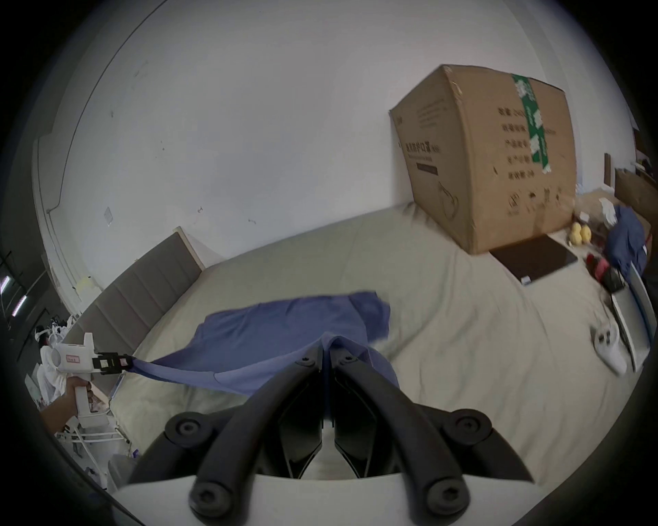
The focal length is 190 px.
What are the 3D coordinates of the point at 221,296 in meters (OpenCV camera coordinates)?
(-0.469, 0.144, 0.762)

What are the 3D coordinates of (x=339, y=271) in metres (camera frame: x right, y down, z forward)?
(0.034, 0.026, 0.615)

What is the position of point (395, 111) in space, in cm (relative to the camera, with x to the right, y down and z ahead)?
(29.7, -68.4, 66.7)

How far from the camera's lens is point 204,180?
3.212ft

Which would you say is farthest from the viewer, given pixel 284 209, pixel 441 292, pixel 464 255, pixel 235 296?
pixel 284 209

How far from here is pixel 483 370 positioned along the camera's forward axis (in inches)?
8.55

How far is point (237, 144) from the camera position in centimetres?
86.9

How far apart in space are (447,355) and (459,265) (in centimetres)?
26.7

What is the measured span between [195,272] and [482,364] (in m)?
1.57

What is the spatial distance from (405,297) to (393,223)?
0.45m

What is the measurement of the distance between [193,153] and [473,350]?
4.961ft

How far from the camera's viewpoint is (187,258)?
1.17 m

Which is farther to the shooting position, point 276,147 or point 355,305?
point 276,147

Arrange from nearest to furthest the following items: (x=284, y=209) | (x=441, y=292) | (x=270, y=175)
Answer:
(x=441, y=292) < (x=270, y=175) < (x=284, y=209)

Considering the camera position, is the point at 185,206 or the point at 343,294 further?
the point at 185,206

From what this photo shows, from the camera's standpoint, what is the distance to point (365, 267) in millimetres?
581

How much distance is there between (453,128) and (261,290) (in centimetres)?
77.0

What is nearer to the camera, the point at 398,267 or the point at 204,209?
the point at 398,267

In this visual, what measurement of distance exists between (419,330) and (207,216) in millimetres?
1323

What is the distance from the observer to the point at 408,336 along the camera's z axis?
1.110 ft

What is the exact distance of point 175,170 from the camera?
0.94 meters

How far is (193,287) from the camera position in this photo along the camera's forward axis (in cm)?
103.6

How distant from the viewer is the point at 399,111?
0.62 meters
